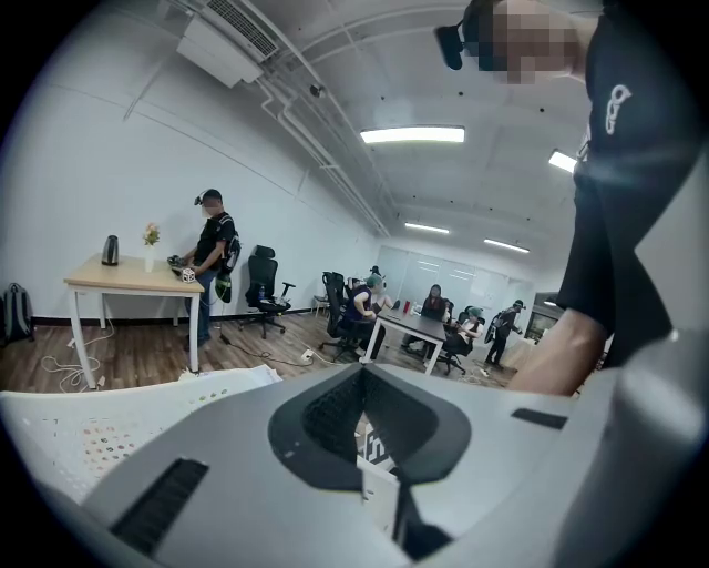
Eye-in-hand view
<question>How far away from the viewer does the spot at pixel [490, 261] sit? Roughly is fine.</question>
<answer>The photo places the spot at pixel [490, 261] at a depth of 421cm.</answer>
<question>Estimate how far the spot at pixel [295, 294] lies from the spot at pixel [490, 261] in the physical scene. Roughly is fine.</question>
<answer>The spot at pixel [490, 261] and the spot at pixel [295, 294] sit about 535cm from each other.</answer>
<question>I wonder if the spot at pixel [295, 294] is further away from the camera than the spot at pixel [275, 293].</question>
<answer>yes</answer>
<question>What is the distance between the camera and the spot at pixel [440, 163]? Roughly is fine.</question>
<answer>In this image, the depth of the spot at pixel [440, 163] is roughly 267cm.</answer>
<question>Tell me if the spot at pixel [316, 227] is beyond 800cm from the camera.</question>
<answer>no</answer>
<question>Could you check if the spot at pixel [274, 159] is closer to the camera than 100cm?</question>
<answer>no</answer>
<question>Please report the distance between the lens and the spot at pixel [449, 208]. Roughly is fine.</question>
<answer>The distance between the lens and the spot at pixel [449, 208] is 400cm.</answer>
<question>What's the distance between the spot at pixel [274, 159] and the spot at pixel [449, 208]? Roughly is fine.</question>
<answer>The estimated distance from the spot at pixel [449, 208] to the spot at pixel [274, 159] is 423cm.</answer>
